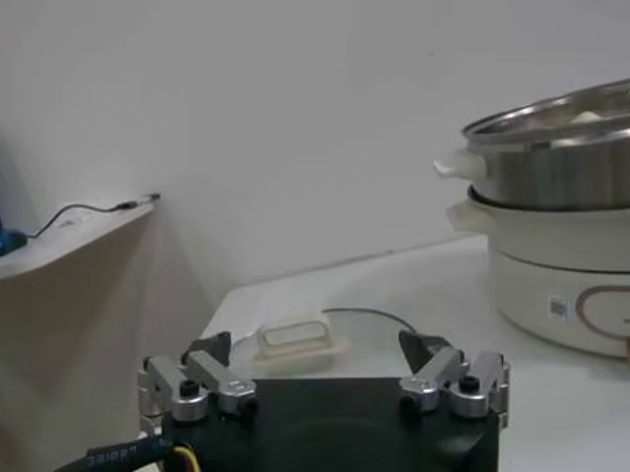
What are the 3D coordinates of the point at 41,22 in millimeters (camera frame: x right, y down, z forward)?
(-493, -385, 732)

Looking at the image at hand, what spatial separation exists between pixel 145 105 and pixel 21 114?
255 millimetres

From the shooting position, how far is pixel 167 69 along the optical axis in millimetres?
745

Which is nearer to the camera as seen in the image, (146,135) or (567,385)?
(567,385)

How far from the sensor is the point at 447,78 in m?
0.726

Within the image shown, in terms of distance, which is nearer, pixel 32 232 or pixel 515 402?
pixel 515 402

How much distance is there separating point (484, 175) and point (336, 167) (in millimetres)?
369

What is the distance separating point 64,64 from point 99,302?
18.68 inches

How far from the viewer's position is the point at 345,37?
0.716 meters

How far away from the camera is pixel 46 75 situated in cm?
75.8

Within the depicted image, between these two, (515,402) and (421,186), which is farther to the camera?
(421,186)

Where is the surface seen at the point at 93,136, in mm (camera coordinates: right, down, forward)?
(-425, -190, 784)

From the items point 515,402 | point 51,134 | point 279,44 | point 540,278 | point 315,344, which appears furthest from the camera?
point 51,134

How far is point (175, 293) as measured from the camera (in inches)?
33.95

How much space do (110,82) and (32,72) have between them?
6.06 inches

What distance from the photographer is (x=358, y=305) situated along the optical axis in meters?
0.628

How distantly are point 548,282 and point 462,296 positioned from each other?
7.01 inches

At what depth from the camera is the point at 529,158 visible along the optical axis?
1.240 feet

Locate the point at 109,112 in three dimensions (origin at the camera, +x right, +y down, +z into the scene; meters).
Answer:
(-0.386, -0.232, 0.771)

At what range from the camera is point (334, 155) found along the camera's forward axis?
2.531 feet

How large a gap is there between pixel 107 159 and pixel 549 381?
31.04 inches

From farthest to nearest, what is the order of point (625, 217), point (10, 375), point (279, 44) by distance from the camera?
point (10, 375)
point (279, 44)
point (625, 217)

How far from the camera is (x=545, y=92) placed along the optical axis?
725 mm
